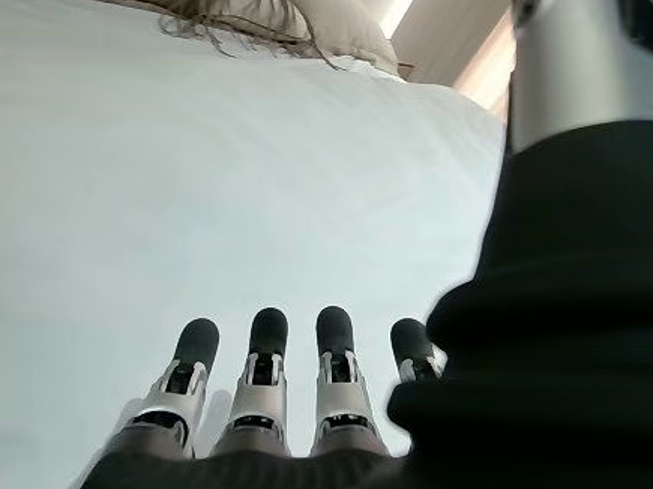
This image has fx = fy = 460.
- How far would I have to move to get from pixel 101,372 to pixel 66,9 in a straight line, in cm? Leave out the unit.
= 70.3
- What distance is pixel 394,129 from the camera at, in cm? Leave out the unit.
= 75.5
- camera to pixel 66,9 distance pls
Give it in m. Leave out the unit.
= 0.709
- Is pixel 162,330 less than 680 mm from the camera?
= Yes
